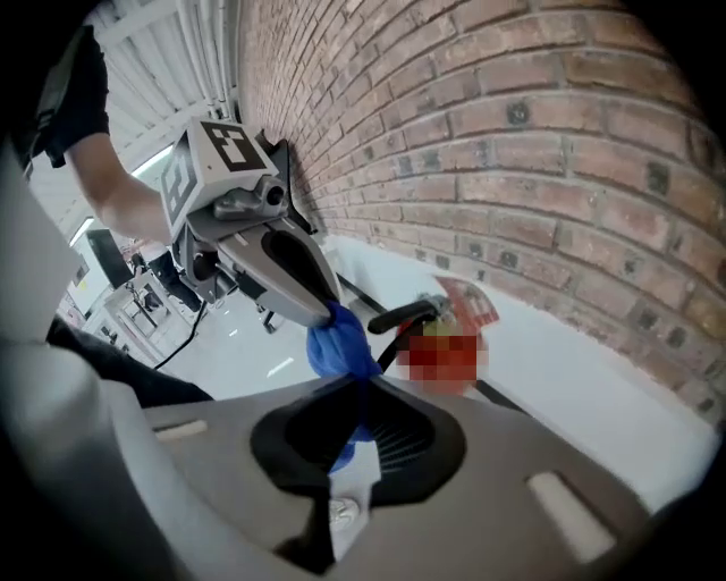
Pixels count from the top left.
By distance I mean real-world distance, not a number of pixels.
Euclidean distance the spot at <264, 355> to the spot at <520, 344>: 1.101 metres
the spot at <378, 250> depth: 0.680 metres
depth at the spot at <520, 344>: 0.298 metres
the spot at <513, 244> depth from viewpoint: 0.249 metres
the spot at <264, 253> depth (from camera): 0.118 metres
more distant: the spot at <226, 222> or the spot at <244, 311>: the spot at <244, 311>
